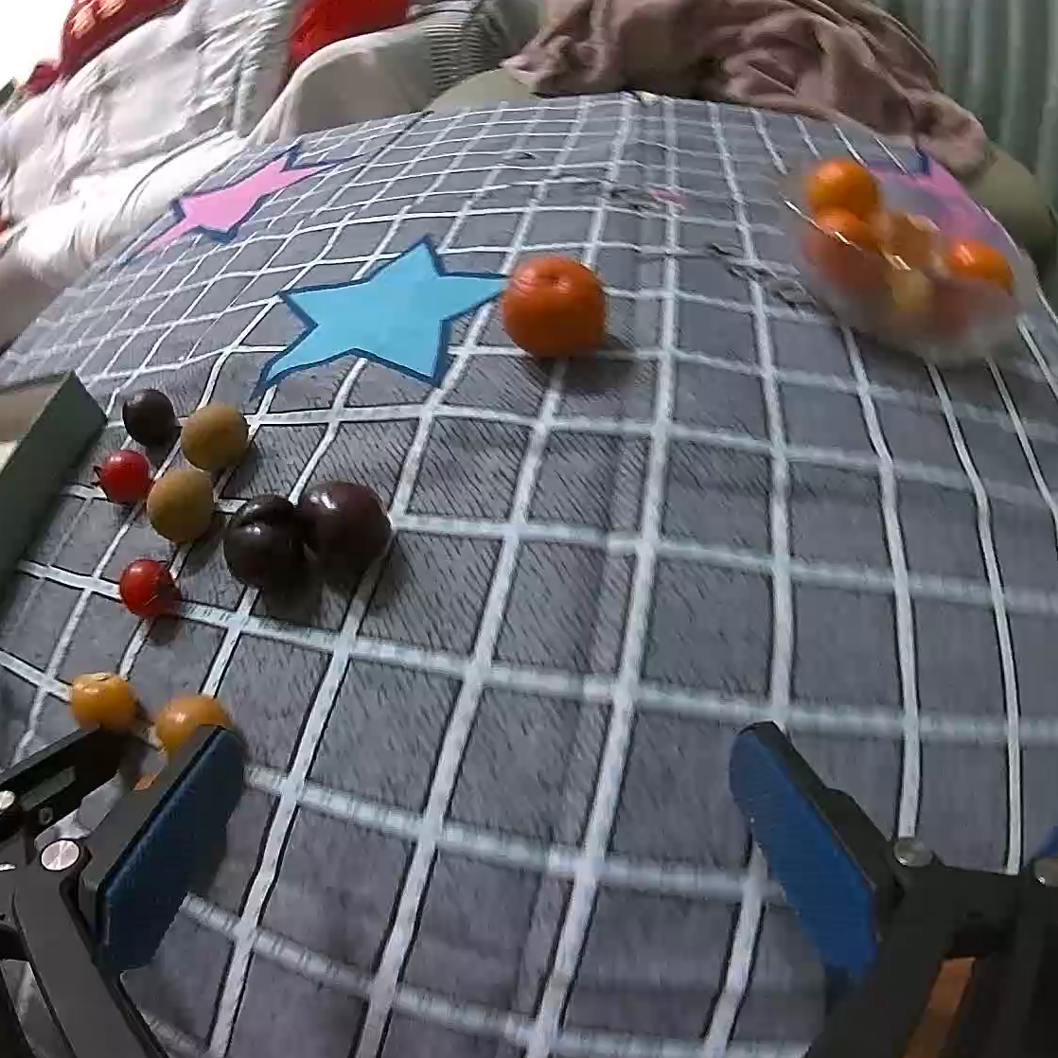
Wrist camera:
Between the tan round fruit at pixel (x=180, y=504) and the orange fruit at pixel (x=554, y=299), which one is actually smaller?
The tan round fruit.
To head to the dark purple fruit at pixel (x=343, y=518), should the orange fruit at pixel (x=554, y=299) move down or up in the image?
Down.
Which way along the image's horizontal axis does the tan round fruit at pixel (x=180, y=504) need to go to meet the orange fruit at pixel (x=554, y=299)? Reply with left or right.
Right.
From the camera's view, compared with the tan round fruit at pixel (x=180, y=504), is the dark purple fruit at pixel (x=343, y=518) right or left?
Right.
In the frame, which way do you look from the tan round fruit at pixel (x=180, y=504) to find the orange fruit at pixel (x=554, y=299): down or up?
Up.
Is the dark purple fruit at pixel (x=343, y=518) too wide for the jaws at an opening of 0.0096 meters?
Yes.
